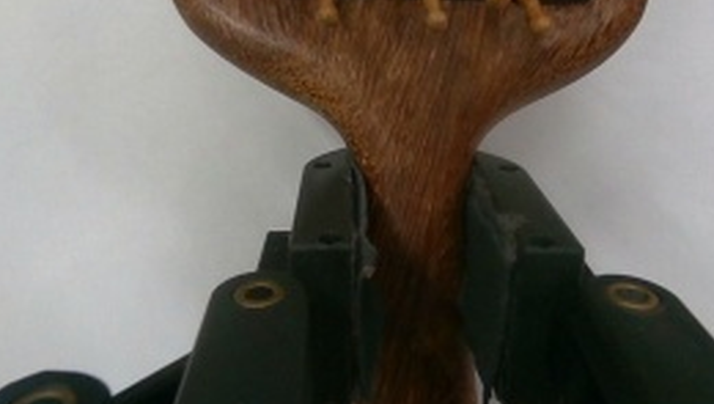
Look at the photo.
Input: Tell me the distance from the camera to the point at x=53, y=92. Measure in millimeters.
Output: approx. 166 millimetres
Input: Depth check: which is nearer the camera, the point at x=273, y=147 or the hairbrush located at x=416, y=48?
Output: the hairbrush located at x=416, y=48
